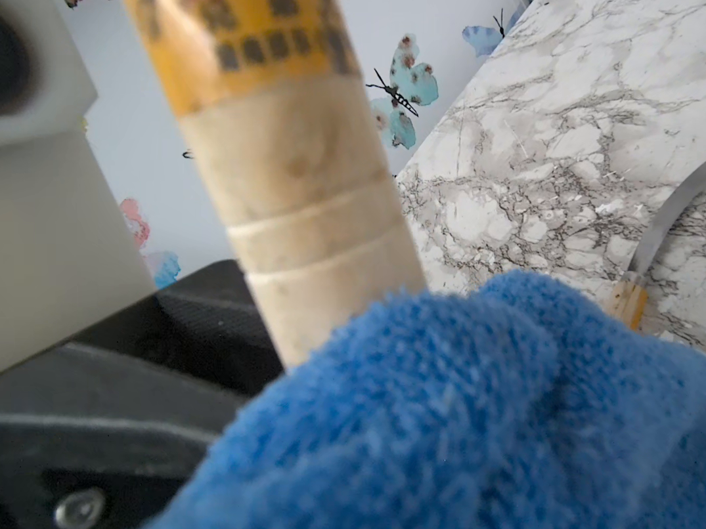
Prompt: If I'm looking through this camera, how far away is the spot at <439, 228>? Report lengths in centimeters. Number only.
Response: 46.7

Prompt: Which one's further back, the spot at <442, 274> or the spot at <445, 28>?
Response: spot at <445, 28>

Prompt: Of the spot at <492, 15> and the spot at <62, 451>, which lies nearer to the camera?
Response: spot at <62, 451>

